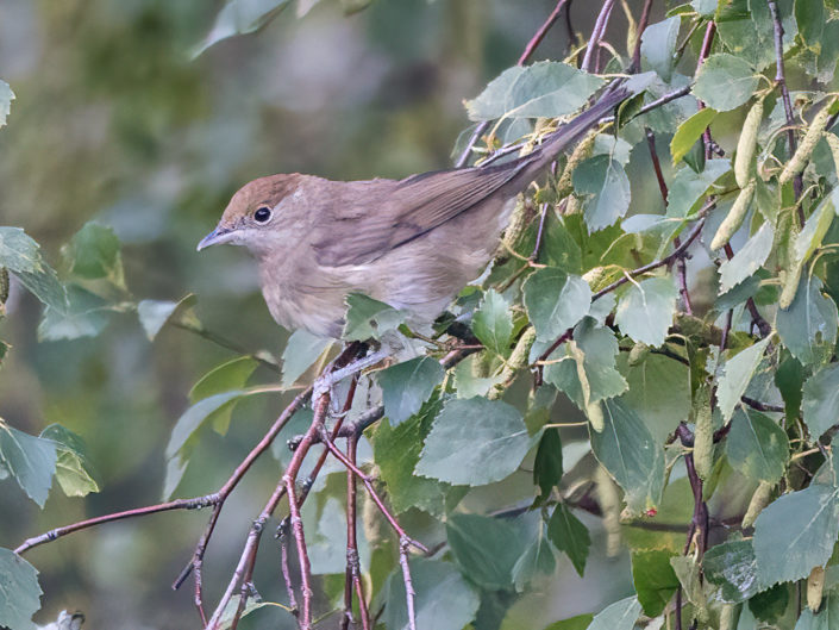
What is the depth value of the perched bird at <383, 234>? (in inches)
Around 21.4 in
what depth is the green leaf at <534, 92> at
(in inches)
Around 17.4 in
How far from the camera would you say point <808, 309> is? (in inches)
Around 15.3 in
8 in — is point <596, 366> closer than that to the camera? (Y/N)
N
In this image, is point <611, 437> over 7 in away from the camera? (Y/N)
Y
